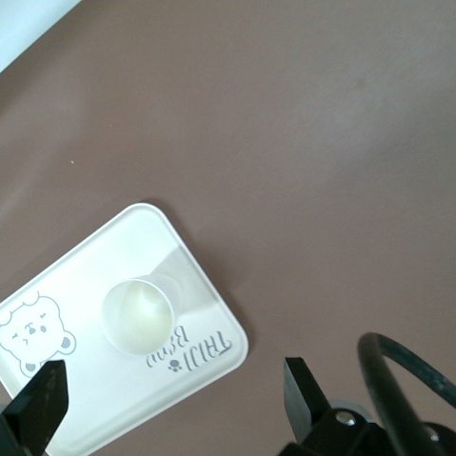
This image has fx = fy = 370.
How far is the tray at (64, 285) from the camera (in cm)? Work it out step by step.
Actual size ≈ 22.3 cm
Edge pixels: (57, 260), (160, 412)
Size in the image = √((160 - 57)² + (412 - 260)²) = 184 px
Depth = focal length × actual size / size in the image = 370 × 22.3 / 184 = 44.8 cm
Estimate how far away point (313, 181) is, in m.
0.395
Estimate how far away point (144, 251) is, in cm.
43.4
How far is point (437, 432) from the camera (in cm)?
9.5
